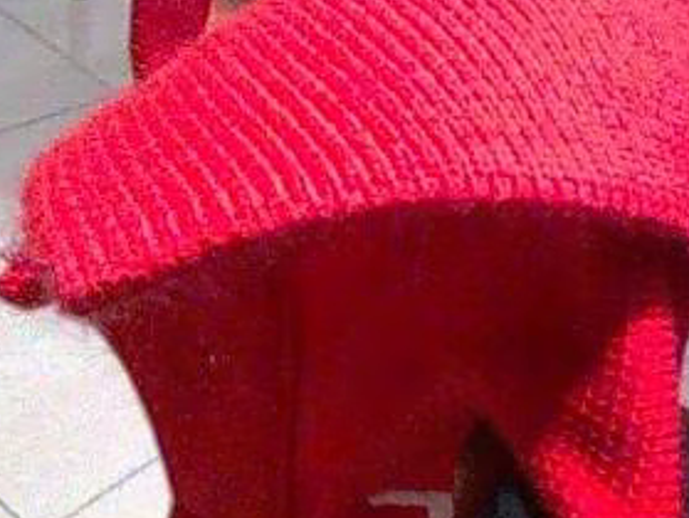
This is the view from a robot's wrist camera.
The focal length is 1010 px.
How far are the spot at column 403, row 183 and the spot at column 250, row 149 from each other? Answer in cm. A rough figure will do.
1 cm
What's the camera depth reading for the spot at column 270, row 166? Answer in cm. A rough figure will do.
6 cm
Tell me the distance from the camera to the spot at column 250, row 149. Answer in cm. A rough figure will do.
6 cm
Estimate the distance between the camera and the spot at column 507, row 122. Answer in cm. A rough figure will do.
6 cm
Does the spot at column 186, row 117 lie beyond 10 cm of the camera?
no
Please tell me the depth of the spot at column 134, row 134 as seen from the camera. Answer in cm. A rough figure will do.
7 cm
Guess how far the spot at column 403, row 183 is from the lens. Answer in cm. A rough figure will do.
6 cm
